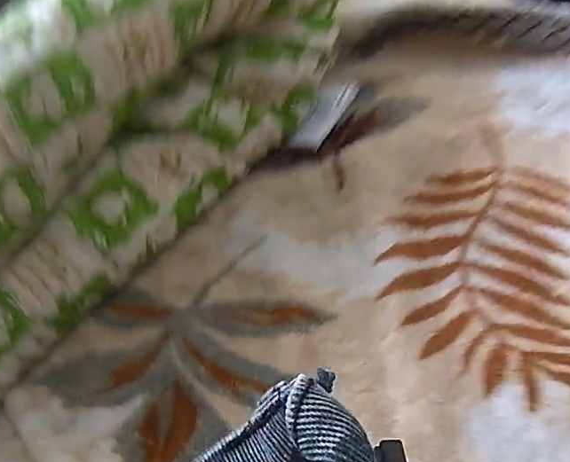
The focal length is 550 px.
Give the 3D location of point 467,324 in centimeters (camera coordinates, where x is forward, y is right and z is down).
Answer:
(24.6, 8.6, 4.3)

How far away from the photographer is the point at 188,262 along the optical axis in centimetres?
31.0

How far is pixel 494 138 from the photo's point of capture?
33.0 cm

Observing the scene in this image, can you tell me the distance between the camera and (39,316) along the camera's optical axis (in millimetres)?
266

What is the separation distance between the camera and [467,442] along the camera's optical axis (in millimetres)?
206

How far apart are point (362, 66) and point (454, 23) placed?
77 mm

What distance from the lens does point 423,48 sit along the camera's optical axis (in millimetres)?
390

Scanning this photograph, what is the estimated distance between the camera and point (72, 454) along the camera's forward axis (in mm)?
228

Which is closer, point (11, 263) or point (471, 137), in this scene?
point (11, 263)

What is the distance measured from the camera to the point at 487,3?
0.359 metres

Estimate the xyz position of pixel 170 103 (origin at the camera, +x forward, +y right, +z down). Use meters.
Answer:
(0.317, -0.068, -0.077)

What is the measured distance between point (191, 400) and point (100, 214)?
0.115m

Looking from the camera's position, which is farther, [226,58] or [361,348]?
[226,58]

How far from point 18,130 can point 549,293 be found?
27.0 cm

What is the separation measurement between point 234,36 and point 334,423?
10.98 inches

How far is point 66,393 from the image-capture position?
261 mm
